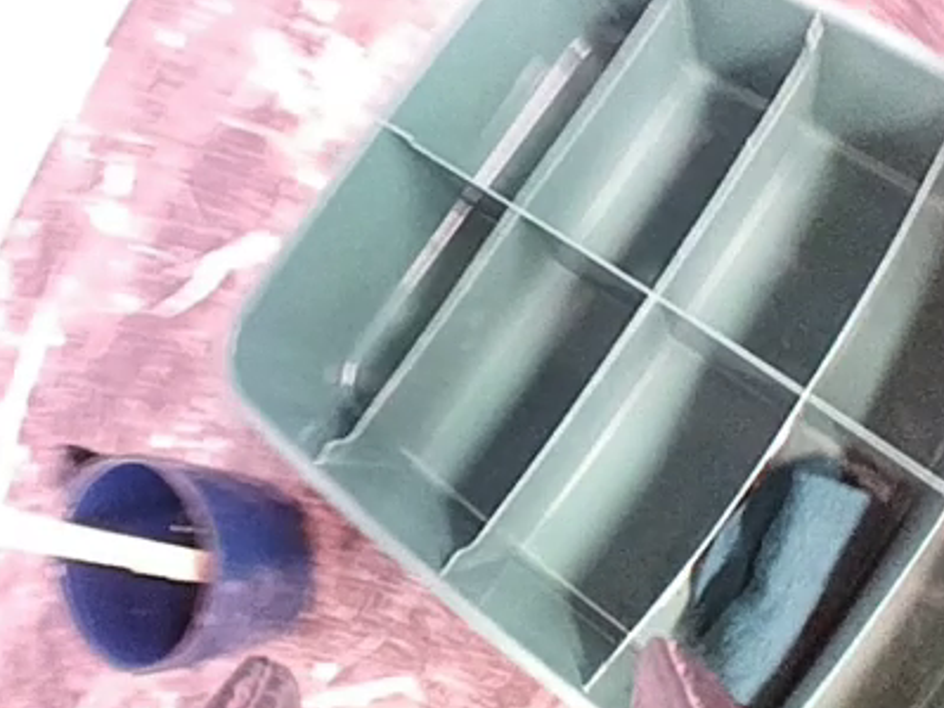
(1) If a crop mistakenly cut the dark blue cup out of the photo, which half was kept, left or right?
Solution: right
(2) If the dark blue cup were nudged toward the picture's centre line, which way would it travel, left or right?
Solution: right
